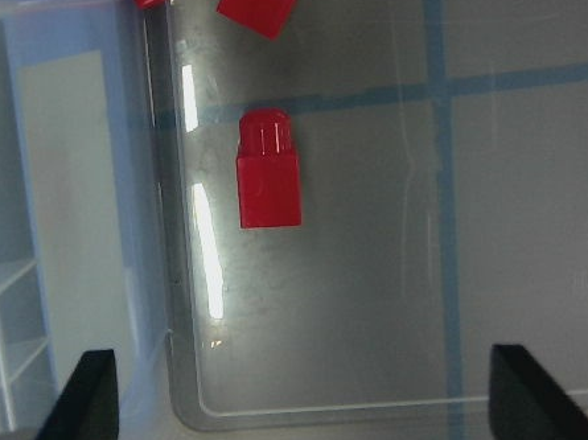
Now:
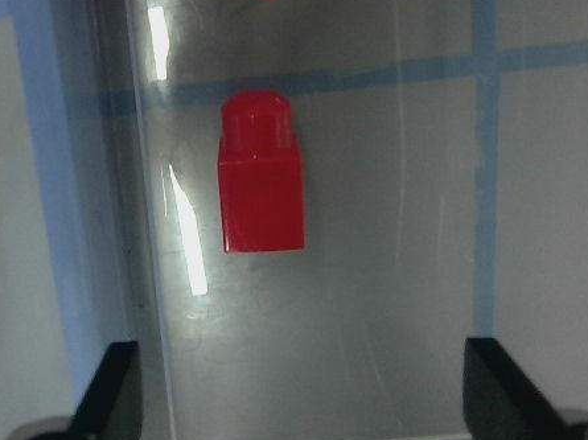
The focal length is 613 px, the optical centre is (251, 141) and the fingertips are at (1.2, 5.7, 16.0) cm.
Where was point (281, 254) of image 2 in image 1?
[284, 232]
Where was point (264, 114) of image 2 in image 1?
[271, 124]
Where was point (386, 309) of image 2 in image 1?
[371, 284]
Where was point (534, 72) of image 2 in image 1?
[477, 95]
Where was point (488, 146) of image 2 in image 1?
[444, 153]
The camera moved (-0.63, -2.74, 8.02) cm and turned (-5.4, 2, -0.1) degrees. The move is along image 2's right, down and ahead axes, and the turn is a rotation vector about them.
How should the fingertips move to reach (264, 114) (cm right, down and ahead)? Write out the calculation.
Same point in image 1: (271, 124)
Lens distortion: small
Without the rotation = (271, 124) rotated by (5.4, -2, 0.1) degrees = (250, 66)
Shift in y = 66 − 114 = -48 px
Pixels from centre = 66 − 141 = -75 px
Depth = (focal length × move down − pixels from centre × move ahead) / shift = (613 × (-2.74) − (-75) × 8.02) / (-48) = (-1679.62 − (-601.5)) / (-48) = -1078.12 / (-48) = 22.5 cm
Right of the camera = (x − centre x) × depth / focal length = (264 − 251) × 22.5 / 613 = 0.5 cm
Down from the camera = (y − centre y) × depth / focal length = (114 − 141) × 22.5 / 613 = -1.0 cm
Offset = (right, down, depth) − fingertips = (0.5, -1.0, 22.5) − (1.2, 5.7, 16.0) = (-0.7, -6.7, 6.5) cm
Would closing now pinch that exact spot? no
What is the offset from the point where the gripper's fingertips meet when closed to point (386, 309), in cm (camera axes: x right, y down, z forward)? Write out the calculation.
Same point in image 1: (371, 284)
Lens distortion: small
Without the rotation = (371, 284) rotated by (5.4, -2, 0.1) degrees = (347, 224)
Shift in y = 224 − 309 = -85 px
Pixels from centre = 224 − 141 = 83 px
Depth = (focal length × move down − pixels from centre × move ahead) / shift = (613 × (-2.74) − 83 × 8.02) / (-85) = (-1679.62 − 665.66) / (-85) = -2345.28 / (-85) = 27.6 cm
Right of the camera = (x − centre x) × depth / focal length = (386 − 251) × 27.6 / 613 = 6.1 cm
Down from the camera = (y − centre y) × depth / focal length = (309 − 141) × 27.6 / 613 = 7.6 cm
Offset = (right, down, depth) − fingertips = (6.1, 7.6, 27.6) − (1.2, 5.7, 16.0) = (4.9, 1.9, 11.6) cm
Would closing now pinch that exact spot? no
